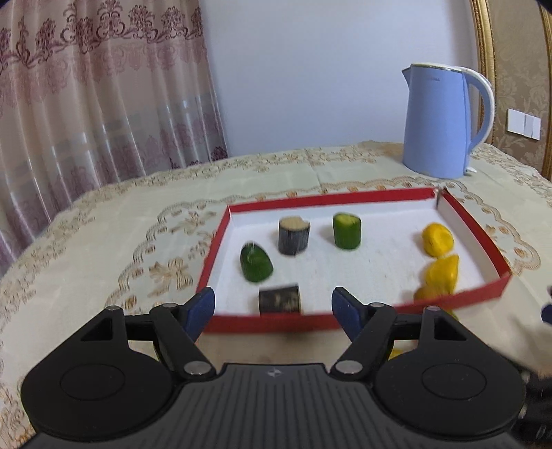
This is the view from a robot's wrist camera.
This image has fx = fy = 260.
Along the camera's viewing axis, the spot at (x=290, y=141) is 49 inches out.
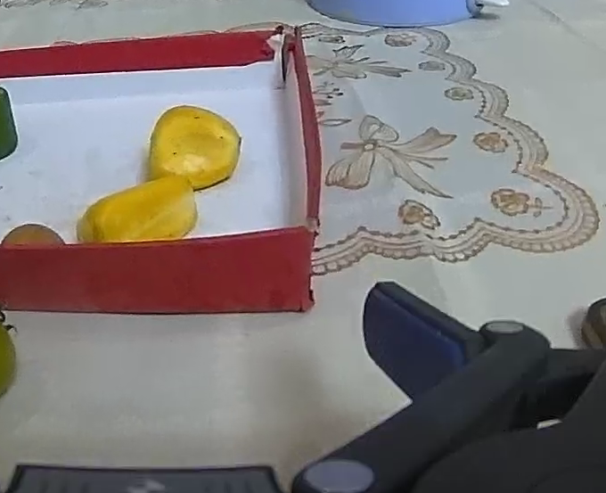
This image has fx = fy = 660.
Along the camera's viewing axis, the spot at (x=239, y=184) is 12 inches out.
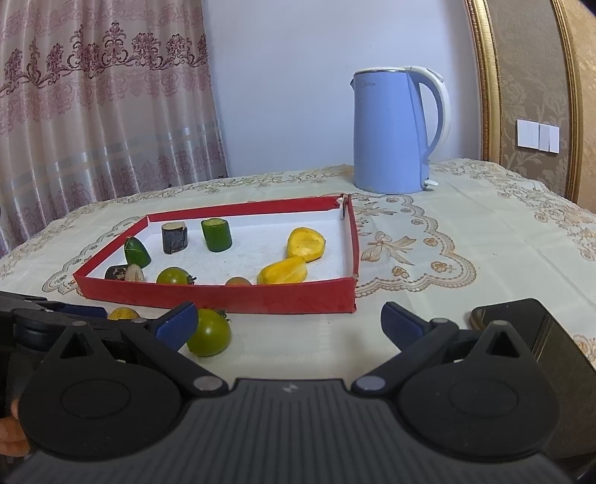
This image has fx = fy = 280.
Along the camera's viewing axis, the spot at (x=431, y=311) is 8 inches out.
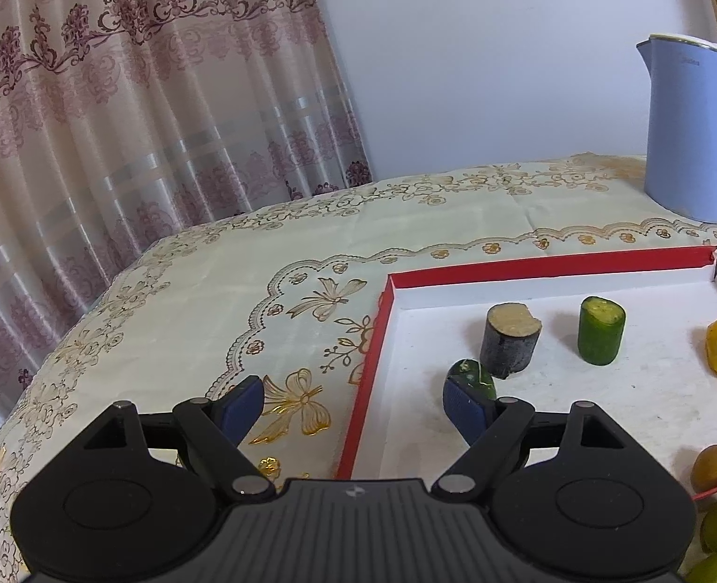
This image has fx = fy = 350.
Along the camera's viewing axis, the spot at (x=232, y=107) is 33 inches out.
